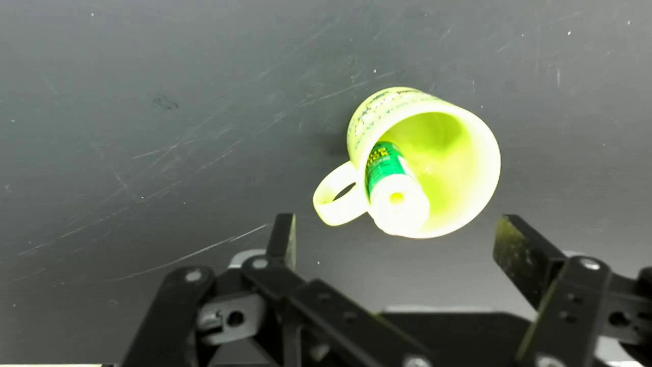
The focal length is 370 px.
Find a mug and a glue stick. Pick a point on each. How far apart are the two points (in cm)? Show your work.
Mug: pixel (444, 140), depth ≈ 29.8 cm
Glue stick: pixel (399, 210), depth ≈ 21.2 cm
Gap in the image plane ≈ 7.2 cm
Depth gap = 29.8 - 21.2 = 8.6 cm
Straight-line distance = √(gap in the image plane² + depth gap²) = √(7.2² + 8.6²) = 11.2 cm
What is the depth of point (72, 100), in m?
0.295
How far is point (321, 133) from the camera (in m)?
0.313
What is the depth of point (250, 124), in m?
0.308
